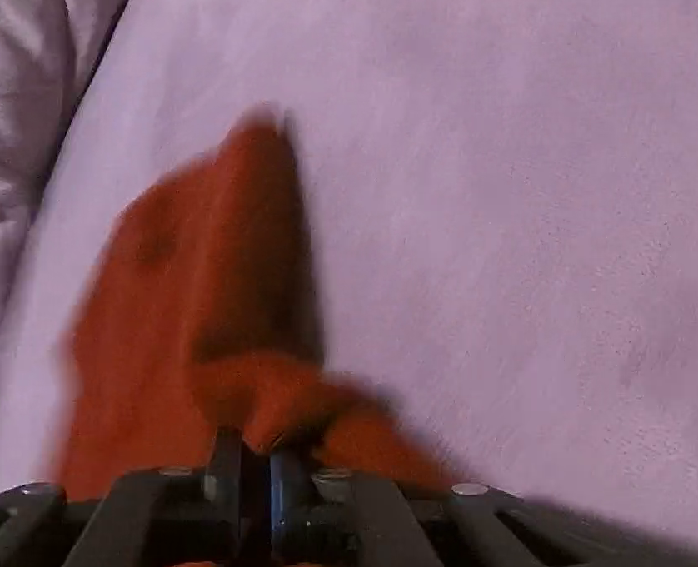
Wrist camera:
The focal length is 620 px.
(1) From the camera's point of view, is the surface at <290, 302> more than 0.33 metres away? (Y/N)
Solution: N.
(2) Of the surface at <543, 33> and the surface at <422, 95>, which sits deeper in the scene?
Solution: surface at <422, 95>
(3) Depth of the surface at <7, 326> from the viewer, in m? Digits only.
Solution: 0.586
(4) How far apart, point to point, are the surface at <543, 33> and the surface at <406, 402>, in m? Digits only.
Solution: 0.095
(5) Depth comparison between the surface at <71, 30> and the surface at <256, 223>: which is farther?
Solution: surface at <71, 30>
